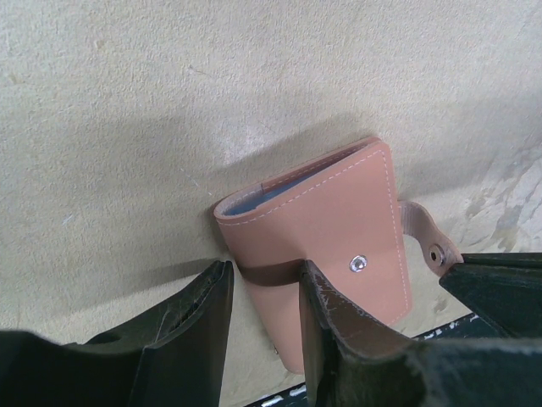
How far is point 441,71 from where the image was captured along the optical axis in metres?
0.160

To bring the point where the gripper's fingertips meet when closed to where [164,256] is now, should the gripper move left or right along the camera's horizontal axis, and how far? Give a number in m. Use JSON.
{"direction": "left", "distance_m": 0.039}

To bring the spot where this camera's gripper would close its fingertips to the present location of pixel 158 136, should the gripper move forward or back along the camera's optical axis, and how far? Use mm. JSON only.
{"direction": "back", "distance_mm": 26}

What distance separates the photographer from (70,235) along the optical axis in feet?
0.409

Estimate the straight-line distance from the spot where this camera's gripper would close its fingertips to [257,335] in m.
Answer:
0.057

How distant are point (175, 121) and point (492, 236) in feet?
0.742

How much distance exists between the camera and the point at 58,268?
0.420 feet

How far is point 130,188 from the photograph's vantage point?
0.126m

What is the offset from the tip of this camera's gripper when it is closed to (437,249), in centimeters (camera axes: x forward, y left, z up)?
(0.7, -7.5, 0.6)

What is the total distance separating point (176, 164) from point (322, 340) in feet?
0.269

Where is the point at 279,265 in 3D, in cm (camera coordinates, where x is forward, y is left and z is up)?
(14.4, -0.4, -2.5)

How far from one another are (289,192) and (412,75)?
77 mm

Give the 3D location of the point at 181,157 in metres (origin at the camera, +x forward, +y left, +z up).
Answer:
(0.129, 0.031, 0.016)

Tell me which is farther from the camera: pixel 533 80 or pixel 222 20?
pixel 533 80

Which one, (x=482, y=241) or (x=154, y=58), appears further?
(x=482, y=241)

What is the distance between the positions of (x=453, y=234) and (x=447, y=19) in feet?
0.416

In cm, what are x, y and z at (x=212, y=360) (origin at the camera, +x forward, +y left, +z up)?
(10.3, 1.7, -4.4)

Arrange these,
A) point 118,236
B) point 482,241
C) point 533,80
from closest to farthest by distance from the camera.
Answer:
point 118,236
point 533,80
point 482,241

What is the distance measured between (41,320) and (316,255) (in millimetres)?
105

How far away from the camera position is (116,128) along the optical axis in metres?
0.116

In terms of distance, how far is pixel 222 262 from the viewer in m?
0.136

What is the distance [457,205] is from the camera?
21.0 cm

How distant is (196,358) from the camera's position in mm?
85

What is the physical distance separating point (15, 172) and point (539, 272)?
0.582ft

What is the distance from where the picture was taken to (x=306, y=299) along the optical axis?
106 mm

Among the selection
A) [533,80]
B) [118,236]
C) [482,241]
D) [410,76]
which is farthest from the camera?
[482,241]

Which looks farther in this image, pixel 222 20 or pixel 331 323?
pixel 222 20
